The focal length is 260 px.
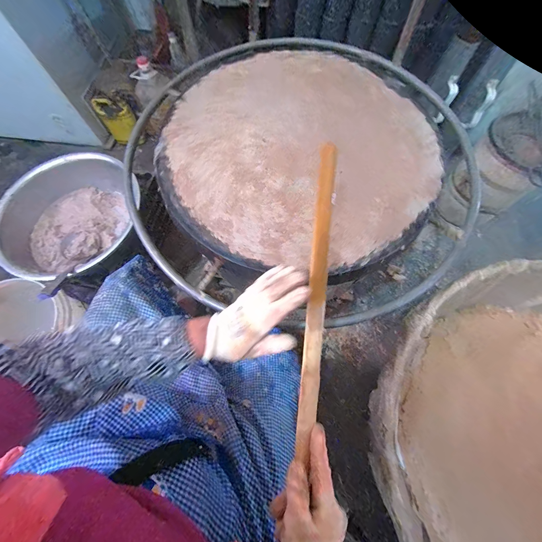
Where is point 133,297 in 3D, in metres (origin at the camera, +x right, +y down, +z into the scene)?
(-0.282, 0.055, 0.523)

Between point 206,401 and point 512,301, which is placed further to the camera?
point 512,301

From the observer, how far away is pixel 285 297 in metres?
0.32

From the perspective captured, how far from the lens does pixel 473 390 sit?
0.67 metres

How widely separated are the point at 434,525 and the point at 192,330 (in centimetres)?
61.4

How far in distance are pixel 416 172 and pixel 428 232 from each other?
2.189 ft

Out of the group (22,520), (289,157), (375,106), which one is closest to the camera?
(22,520)

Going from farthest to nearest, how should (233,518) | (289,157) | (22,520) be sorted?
1. (289,157)
2. (233,518)
3. (22,520)

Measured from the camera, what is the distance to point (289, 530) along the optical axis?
10.38 inches

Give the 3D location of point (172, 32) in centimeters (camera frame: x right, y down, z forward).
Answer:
(-39.4, -95.1, 102.0)

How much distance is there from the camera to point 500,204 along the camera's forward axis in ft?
3.17

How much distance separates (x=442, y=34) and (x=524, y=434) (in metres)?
1.25

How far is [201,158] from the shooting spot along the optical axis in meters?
0.56

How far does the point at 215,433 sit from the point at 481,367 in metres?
0.66

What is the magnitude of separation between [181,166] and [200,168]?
42 mm

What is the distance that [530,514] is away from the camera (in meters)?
0.56

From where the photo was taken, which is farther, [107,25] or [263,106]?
[107,25]

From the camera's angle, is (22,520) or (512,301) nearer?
(22,520)

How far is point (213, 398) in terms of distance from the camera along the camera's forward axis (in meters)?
0.47

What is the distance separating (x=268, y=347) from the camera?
0.34 metres

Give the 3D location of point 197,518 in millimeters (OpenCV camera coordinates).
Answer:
(-88, 297, 307)

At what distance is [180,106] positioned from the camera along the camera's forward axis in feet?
1.99

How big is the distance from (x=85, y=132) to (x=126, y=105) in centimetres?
29.8
